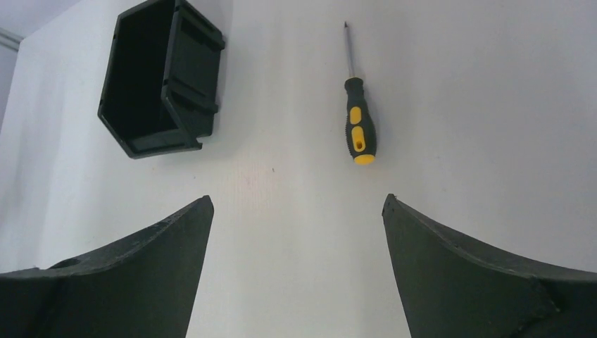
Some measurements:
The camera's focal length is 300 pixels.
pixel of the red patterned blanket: Not in view.
the screwdriver at x=359, y=127 range from camera: 9.8 inches.
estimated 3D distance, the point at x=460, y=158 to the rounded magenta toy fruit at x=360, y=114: Rounded magenta toy fruit not visible.
